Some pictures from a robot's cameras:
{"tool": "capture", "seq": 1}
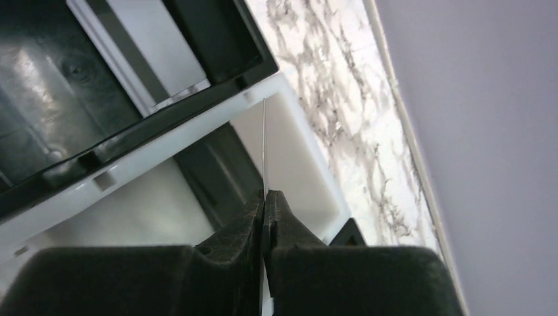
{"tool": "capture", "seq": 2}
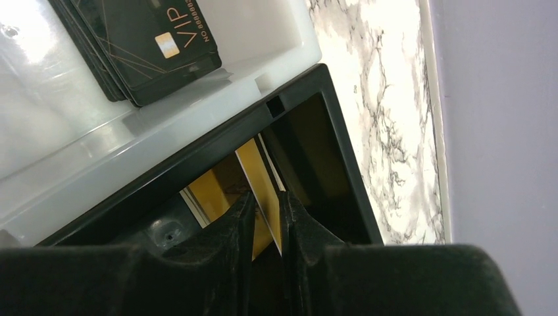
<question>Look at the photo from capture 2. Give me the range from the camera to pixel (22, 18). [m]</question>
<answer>It's roughly 0.119 m from the lens.</answer>
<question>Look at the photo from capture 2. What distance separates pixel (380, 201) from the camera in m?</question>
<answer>Approximately 0.312 m.</answer>
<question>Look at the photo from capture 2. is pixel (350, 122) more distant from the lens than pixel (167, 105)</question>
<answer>yep</answer>
